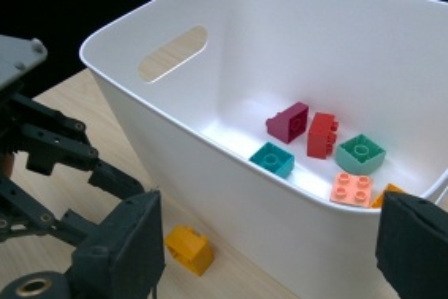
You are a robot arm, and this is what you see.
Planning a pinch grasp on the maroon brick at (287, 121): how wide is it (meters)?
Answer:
Around 0.041 meters
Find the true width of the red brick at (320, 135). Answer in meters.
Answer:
Around 0.027 meters
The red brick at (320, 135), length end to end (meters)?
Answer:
Around 0.043 meters
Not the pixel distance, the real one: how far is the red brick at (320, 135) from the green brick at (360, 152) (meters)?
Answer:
Around 0.041 meters
